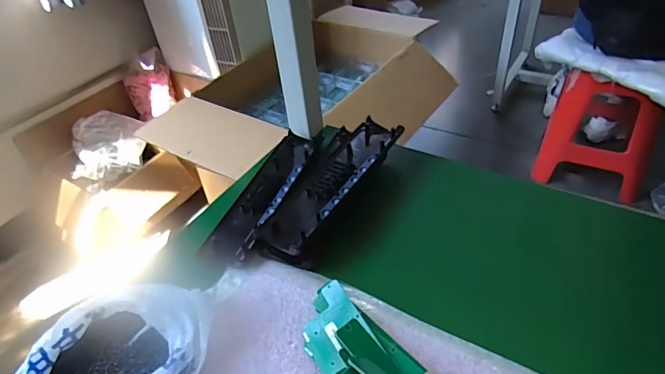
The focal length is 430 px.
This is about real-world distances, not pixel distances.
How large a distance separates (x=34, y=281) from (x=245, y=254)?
145.0cm

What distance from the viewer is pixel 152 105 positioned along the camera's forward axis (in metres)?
1.903

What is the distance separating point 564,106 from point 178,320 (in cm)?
156.3

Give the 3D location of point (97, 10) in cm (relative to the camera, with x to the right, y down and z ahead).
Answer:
(-85.0, -63.8, 156.1)

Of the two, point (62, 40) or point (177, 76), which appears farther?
point (177, 76)

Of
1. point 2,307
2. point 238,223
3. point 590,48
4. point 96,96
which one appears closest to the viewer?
point 238,223

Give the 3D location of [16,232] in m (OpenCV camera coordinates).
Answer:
(-1.244, 0.179, 1.697)

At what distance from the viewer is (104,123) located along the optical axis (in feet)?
5.578

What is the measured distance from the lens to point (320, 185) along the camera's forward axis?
538 millimetres

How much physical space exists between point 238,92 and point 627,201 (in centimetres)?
146.7

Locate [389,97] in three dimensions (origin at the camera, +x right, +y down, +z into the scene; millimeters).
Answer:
(190, -301, 1456)

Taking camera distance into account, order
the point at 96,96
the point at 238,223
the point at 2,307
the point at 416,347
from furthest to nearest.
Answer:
the point at 96,96 → the point at 2,307 → the point at 238,223 → the point at 416,347

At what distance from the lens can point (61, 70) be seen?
5.349ft

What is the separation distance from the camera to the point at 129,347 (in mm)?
410

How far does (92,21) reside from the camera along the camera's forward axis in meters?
1.582

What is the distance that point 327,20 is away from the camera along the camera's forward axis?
190.1 centimetres

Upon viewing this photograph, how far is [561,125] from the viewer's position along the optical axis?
1.579 metres

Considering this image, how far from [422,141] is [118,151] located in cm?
131.3

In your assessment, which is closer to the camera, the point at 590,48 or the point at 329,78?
the point at 590,48

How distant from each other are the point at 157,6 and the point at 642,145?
1845 millimetres

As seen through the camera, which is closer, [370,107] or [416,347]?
[416,347]

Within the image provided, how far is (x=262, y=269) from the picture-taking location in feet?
1.572

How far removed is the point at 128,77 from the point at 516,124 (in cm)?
177.6
